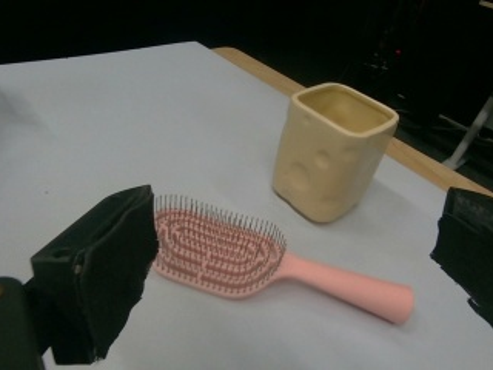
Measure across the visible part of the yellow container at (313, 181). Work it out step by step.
Actual size ≈ 13.4 cm
Edge pixels: (296, 209), (355, 90)
Size in pixels = √((355 − 296)² + (209 − 90)²) = 133 px
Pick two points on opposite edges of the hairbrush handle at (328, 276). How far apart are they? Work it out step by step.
Actual size ≈ 10.6 cm
Edge pixels: (282, 259), (412, 308)
Size in pixels = √((412 − 282)² + (308 − 259)²) = 139 px
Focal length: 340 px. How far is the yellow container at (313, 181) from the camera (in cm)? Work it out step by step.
Depth = focal length × actual size ÷ size in pixels = 340 × 13.4 ÷ 133 = 34.3 cm
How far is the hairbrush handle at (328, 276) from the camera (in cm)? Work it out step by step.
Depth = focal length × actual size ÷ size in pixels = 340 × 10.6 ÷ 139 = 25.9 cm
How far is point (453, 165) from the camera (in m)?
1.64
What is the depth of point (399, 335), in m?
0.26
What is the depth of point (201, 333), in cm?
24.0
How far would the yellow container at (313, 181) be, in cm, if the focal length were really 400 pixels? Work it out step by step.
Depth = focal length × actual size ÷ size in pixels = 400 × 13.4 ÷ 133 = 40.3 cm
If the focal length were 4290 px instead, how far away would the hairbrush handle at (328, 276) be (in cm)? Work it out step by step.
Depth = focal length × actual size ÷ size in pixels = 4290 × 10.6 ÷ 139 = 327.2 cm
